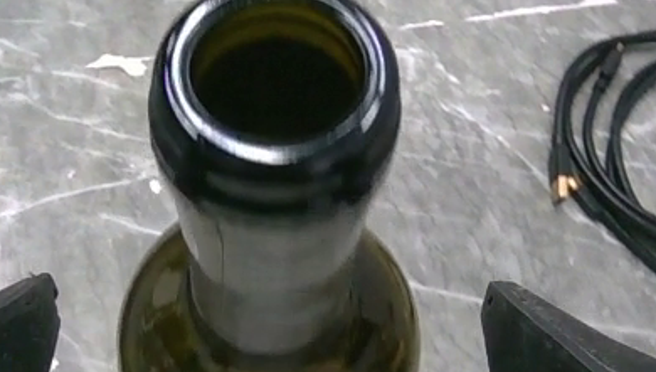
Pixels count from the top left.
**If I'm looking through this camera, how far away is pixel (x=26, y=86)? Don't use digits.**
forty-one centimetres

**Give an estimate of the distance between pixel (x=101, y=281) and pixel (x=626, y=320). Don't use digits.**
twenty-seven centimetres

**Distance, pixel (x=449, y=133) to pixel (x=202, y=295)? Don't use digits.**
thirty-two centimetres

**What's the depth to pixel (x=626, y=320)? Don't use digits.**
thirty-eight centimetres

